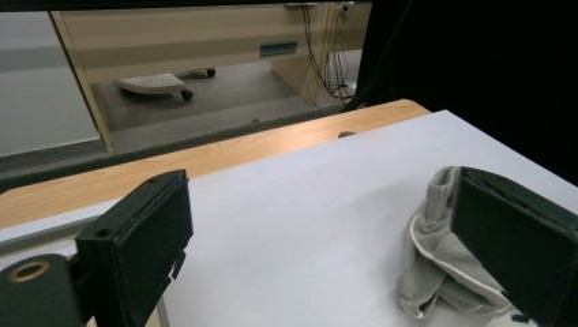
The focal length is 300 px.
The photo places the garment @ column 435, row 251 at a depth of 28 cm.
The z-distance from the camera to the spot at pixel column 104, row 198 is 41 cm.
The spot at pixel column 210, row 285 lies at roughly 31 cm from the camera.
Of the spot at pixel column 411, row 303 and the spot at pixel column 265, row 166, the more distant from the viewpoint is the spot at pixel column 265, row 166.
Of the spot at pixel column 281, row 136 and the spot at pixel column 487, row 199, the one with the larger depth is the spot at pixel column 281, row 136.
